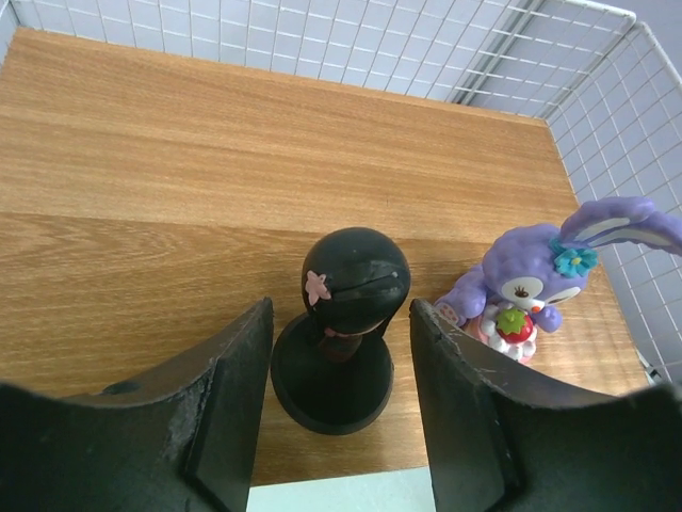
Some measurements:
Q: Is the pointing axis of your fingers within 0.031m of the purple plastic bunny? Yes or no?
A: No
